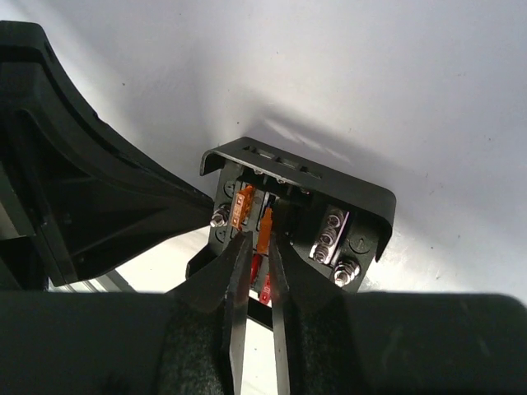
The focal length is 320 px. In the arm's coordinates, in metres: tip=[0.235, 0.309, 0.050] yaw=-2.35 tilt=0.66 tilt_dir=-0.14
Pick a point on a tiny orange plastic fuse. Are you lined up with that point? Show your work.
Tiny orange plastic fuse: at (266, 222)
Spot straight below the gripper: (259, 233)
Gap right in the picture: about 0.004 m
Gap up in the picture: about 0.006 m
Picture right, in the arm's axes = (cos(yaw), sin(yaw)) = (cos(-2.35), sin(-2.35)) = (-0.703, -0.711)
Picture up, in the arm's axes = (-sin(yaw), cos(yaw)) = (0.711, -0.703)
Move = gap right * picture right + gap up * picture up = 0.004 * (-0.703, -0.711) + 0.006 * (0.711, -0.703) = (0.001, -0.007) m
New position = tip + move = (0.235, 0.309) + (0.001, -0.007) = (0.236, 0.302) m
Length of the move = sqrt(0.001^2 + (-0.007)^2) = 0.007 m
Lined up (within 0.02 m)? 0.007 < 0.02, so yes
